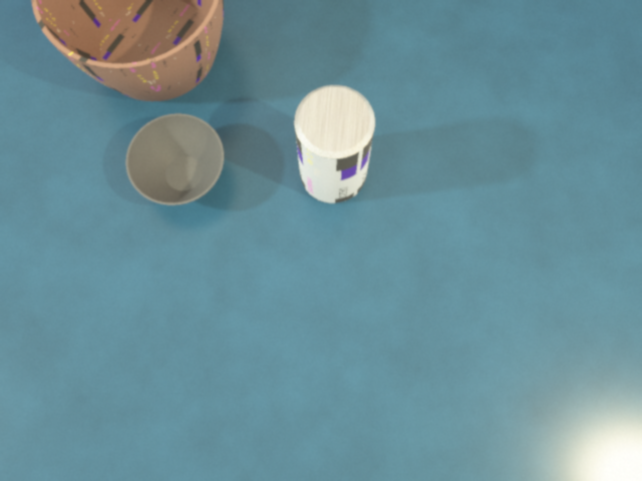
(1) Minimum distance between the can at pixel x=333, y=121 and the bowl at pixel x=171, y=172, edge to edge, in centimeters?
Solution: 7.1
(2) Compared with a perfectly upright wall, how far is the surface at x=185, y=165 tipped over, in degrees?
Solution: 90
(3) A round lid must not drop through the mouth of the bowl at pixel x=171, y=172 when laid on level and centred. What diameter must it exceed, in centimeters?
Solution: 8.9
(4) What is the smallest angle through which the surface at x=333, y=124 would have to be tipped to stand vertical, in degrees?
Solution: 90
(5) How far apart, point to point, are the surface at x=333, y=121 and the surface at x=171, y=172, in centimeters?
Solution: 20.0
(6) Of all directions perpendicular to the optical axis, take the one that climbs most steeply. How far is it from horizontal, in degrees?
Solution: 15
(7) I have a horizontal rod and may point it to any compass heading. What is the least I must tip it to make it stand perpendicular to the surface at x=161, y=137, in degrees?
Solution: 35
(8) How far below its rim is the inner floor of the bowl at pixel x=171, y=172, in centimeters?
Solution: 3.8
